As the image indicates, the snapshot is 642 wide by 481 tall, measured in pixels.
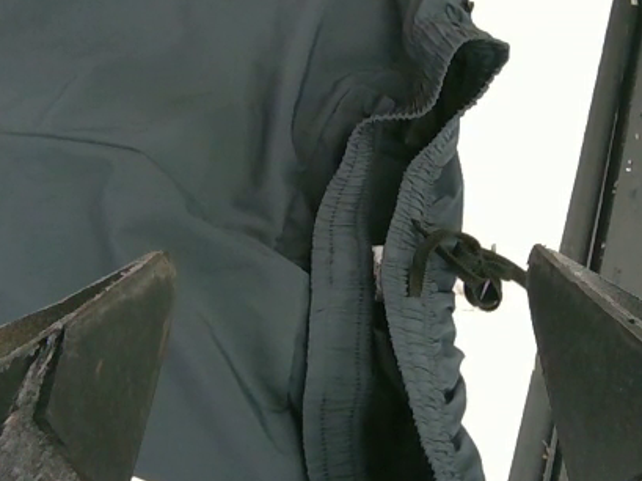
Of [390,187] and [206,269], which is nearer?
[206,269]

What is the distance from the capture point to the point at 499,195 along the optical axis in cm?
41.0

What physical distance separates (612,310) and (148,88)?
1.122 feet

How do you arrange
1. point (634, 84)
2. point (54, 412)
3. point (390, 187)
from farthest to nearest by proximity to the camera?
1. point (634, 84)
2. point (390, 187)
3. point (54, 412)

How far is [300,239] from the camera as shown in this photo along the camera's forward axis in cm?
38.9

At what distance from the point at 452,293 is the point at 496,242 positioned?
0.050m

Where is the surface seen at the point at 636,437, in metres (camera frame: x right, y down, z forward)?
(0.047, 0.030, 0.091)

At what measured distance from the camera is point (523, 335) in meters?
0.398

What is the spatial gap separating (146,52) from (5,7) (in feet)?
0.302

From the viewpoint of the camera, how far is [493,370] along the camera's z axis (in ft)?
1.294

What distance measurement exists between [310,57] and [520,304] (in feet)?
0.705

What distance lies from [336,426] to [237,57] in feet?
0.794

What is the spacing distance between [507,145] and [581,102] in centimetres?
6.5

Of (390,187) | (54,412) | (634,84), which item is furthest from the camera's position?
(634,84)

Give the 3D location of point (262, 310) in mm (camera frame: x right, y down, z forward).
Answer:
(-33, 40, 362)

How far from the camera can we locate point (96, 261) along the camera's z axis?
353 millimetres

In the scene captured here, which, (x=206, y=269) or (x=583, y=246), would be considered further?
(x=583, y=246)

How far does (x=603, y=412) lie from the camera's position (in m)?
0.103

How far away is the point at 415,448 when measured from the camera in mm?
342

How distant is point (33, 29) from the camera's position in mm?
388

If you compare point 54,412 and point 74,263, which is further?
point 74,263

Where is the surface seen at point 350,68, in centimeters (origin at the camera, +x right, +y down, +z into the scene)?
(2.1, -11.7, 41.1)

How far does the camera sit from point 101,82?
0.376 m
